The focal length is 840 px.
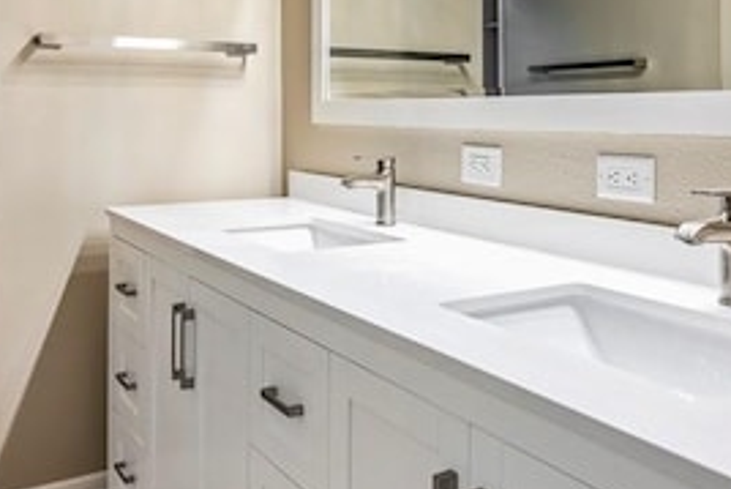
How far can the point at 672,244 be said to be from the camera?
1.34m

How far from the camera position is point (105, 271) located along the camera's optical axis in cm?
239

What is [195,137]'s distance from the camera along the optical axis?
8.08ft

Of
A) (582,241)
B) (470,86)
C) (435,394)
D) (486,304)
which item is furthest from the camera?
(470,86)

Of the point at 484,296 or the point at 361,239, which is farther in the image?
the point at 361,239

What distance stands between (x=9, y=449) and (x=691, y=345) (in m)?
1.85

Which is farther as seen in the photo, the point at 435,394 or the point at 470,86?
the point at 470,86

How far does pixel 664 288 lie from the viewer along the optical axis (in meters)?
1.29

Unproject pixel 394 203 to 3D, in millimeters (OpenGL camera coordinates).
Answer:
(69, 104, -2005)

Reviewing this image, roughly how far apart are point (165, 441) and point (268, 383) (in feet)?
1.96

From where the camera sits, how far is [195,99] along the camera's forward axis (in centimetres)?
245

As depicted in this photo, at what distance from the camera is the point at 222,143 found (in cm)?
251

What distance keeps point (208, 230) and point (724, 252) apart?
1.08 m

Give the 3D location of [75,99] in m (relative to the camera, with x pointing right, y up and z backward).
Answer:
(-0.79, 0.40, -2.27)

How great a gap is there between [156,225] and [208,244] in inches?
12.7

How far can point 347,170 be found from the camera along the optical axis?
7.46 feet

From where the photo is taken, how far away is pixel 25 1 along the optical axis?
2.16m

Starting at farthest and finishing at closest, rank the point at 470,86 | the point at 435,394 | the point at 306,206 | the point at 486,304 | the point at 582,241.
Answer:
the point at 306,206, the point at 470,86, the point at 582,241, the point at 486,304, the point at 435,394

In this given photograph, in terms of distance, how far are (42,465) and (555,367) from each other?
1880 millimetres

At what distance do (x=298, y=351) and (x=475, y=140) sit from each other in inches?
28.4

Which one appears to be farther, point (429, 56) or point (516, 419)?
point (429, 56)

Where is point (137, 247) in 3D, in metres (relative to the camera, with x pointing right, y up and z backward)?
(-0.54, 0.00, -2.03)

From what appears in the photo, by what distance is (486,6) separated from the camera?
1.76m
